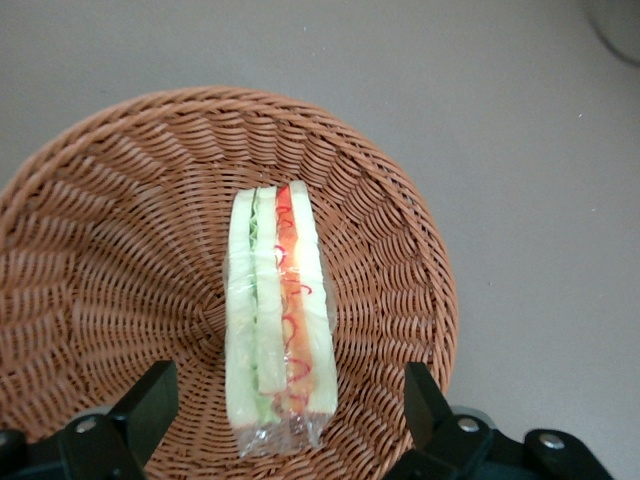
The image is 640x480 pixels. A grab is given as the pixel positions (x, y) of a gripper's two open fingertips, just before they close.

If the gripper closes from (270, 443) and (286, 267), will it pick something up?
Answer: No

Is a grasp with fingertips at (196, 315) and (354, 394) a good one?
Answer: Yes

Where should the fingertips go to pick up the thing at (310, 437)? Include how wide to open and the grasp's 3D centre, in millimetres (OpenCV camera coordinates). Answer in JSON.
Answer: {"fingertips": [[200, 341], [354, 325]], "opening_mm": 75, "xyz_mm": [-21, 43, 188]}

